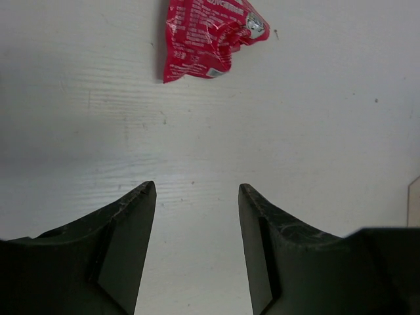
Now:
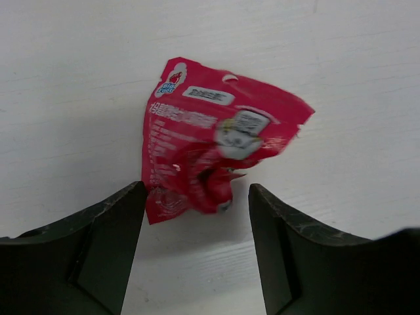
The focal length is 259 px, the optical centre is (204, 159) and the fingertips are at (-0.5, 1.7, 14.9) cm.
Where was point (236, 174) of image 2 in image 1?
[240, 47]
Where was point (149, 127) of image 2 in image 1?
out of view
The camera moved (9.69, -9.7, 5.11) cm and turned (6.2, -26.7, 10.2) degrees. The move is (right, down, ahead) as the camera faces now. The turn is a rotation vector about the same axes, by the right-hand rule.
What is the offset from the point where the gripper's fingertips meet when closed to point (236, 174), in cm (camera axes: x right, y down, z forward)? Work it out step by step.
Same point in image 1: (240, 47)
Lens distortion: small
Corrected for the turn = (240, 47) rotated by (-6.2, 26.7, -10.2) degrees = (354, 46)
Parallax in y = 46 - 174 = -128 px
Pixels from centre = 46 - 159 = -113 px
Depth = (focal length * move down - pixels from centre * move ahead) / parallax = (259 * (-9.7) - (-113) * 5.11) / (-128) = (-2512.3 - (-577.43)) / (-128) = -1934.87 / (-128) = 15.1 cm
Right of the camera = (x - centre x) * depth / focal length = (236 - 204) * 15.1 / 259 = 1.9 cm
Down from the camera = (y - centre y) * depth / focal length = (174 - 159) * 15.1 / 259 = 0.9 cm
Offset = (right, down, depth) - fingertips = (1.9, 0.9, 15.1) - (-0.5, 1.7, 14.9) = (2.4, -0.8, 0.2) cm
Would the fingertips close on that exact spot? maybe
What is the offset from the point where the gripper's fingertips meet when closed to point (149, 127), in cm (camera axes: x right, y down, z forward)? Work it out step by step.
Same point in image 1: out of view, so can't triangulate
Depth ~ 13.0 cm
Right of the camera = (x - centre x) * depth / focal length = (149 - 204) * 13.0 / 259 = -2.8 cm
Down from the camera = (y - centre y) * depth / focal length = (127 - 159) * 13.0 / 259 = -1.6 cm
Offset = (right, down, depth) - fingertips = (-2.8, -1.6, 13.0) - (-0.5, 1.7, 14.9) = (-2.3, -3.3, -1.9) cm
Would the fingertips close on that exact spot? no
